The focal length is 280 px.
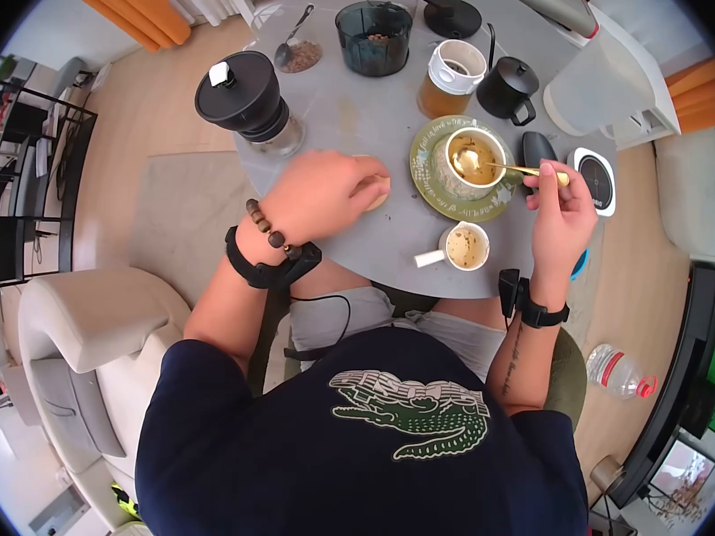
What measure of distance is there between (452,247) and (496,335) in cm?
25.5

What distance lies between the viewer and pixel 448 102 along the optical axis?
34.3cm

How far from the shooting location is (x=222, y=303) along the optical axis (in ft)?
0.953

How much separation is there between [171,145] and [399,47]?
1.201 meters

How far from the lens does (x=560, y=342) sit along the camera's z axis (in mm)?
480

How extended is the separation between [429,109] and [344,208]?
24.2 cm

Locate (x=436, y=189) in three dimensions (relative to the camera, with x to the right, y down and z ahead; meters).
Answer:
(0.109, -0.109, 0.359)

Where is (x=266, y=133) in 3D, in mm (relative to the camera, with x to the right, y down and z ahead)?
(-116, -174, 309)

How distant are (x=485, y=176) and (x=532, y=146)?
111mm

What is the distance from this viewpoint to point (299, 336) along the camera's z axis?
1.859 feet

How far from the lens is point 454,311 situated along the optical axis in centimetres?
57.4

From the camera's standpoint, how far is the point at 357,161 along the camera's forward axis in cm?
26.6

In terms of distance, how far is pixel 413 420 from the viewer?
0.826 feet

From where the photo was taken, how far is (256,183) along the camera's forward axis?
413 mm

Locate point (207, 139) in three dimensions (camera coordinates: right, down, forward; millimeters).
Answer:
(-694, -608, 1038)

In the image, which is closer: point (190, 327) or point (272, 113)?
point (272, 113)

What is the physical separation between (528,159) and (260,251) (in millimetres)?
399

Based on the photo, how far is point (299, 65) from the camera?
36.8 cm

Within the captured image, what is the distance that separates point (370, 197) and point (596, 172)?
42.0 cm

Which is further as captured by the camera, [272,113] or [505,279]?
[505,279]
